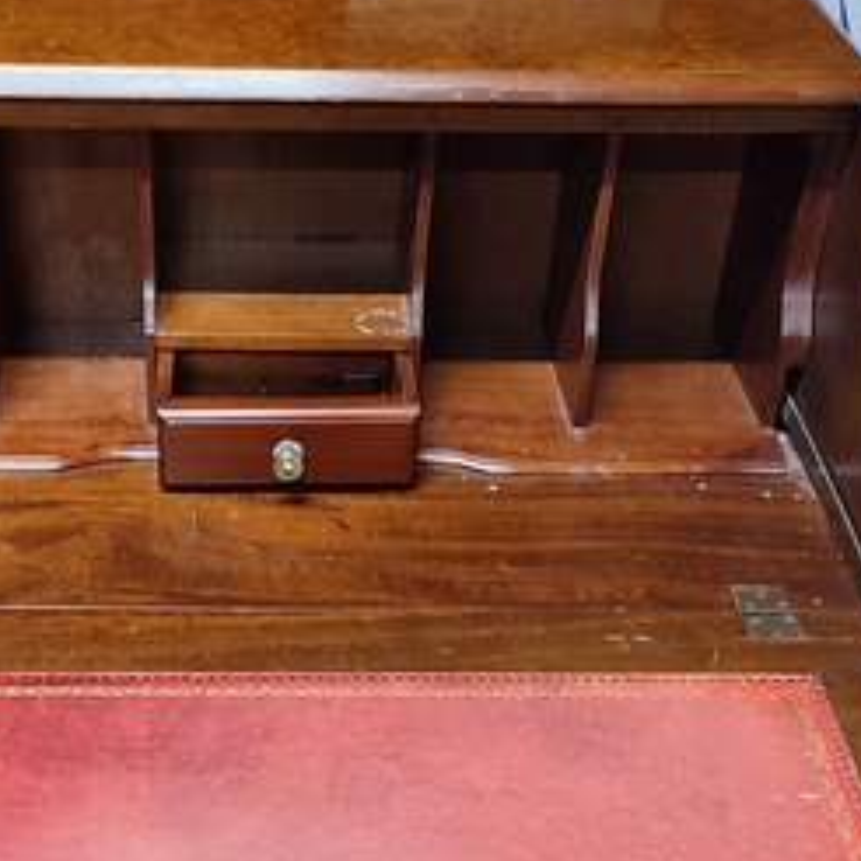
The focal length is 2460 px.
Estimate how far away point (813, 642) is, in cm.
145.2
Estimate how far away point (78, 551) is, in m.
1.501
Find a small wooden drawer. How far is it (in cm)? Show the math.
Pixel: (285, 390)
Edges: (152, 386), (418, 393)
Size in the image = √((418 − 152)² + (393 − 386)²) = 266 px
Real size ≈ 16.9 cm
Depth = focal length × real size / size in the image = 2460 × 16.9 / 266 = 156.3 cm
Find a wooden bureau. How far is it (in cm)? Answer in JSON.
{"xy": [292, 491], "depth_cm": 154.7}
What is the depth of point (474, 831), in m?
1.341
